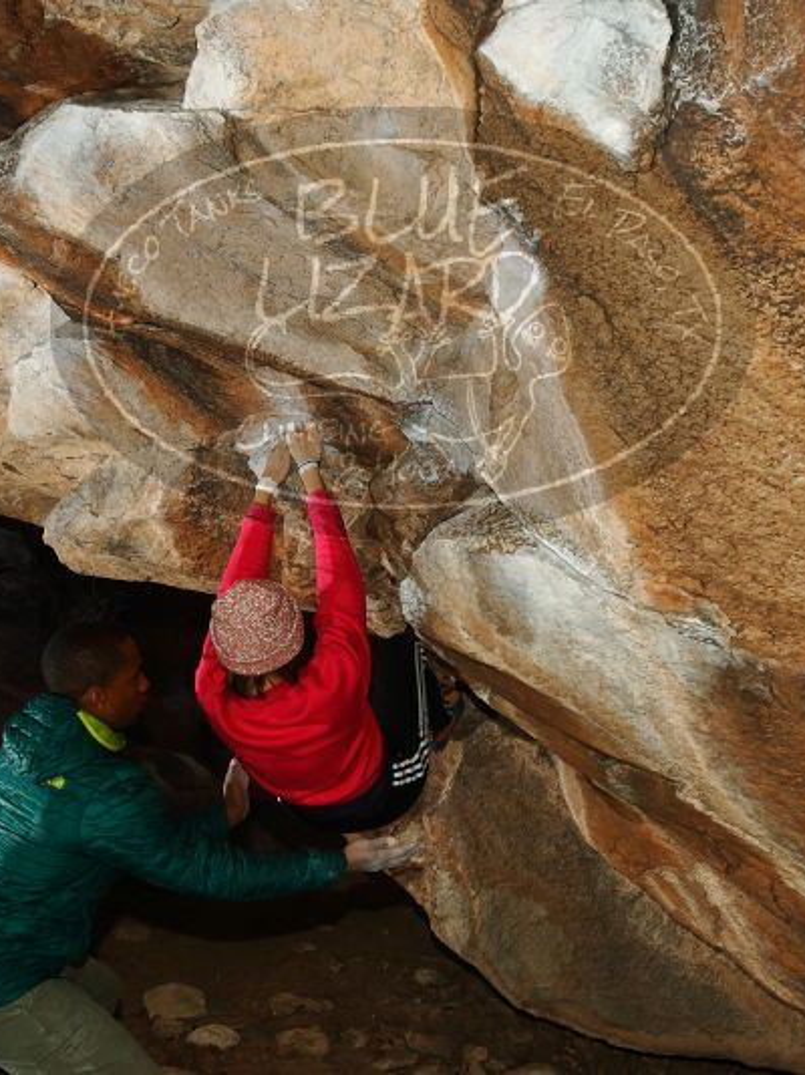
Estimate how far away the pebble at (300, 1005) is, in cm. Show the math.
Opposite edges: (268, 1004), (332, 1004)
Actual span ≈ 24.0 cm
Apparent span = 332 − 268 = 64 px
Focal length ≈ 1210 px
Depth = focal length × actual span ÷ apparent span = 1210 × 24.0 ÷ 64 = 453.8 cm
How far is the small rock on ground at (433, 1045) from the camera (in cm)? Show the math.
Opposite edges: (405, 1041), (455, 1049)
Actual span ≈ 18.0 cm
Apparent span = √((455 − 405)² + (1049 − 1041)²) = 51 px
Depth = focal length × actual span ÷ apparent span = 1210 × 18.0 ÷ 51 = 427.1 cm
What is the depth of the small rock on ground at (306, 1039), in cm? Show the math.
Opposite edges: (275, 1039), (330, 1043)
Actual span ≈ 19.6 cm
Apparent span = √((330 − 275)² + (1043 − 1039)²) = 55 px
Depth = focal length × actual span ÷ apparent span = 1210 × 19.6 ÷ 55 = 431.2 cm
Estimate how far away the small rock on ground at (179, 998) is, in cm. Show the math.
Opposite edges: (142, 1001), (207, 1001)
Actual span ≈ 24.1 cm
Apparent span = 207 − 142 = 65 px
Depth = focal length × actual span ÷ apparent span = 1210 × 24.1 ÷ 65 = 448.6 cm
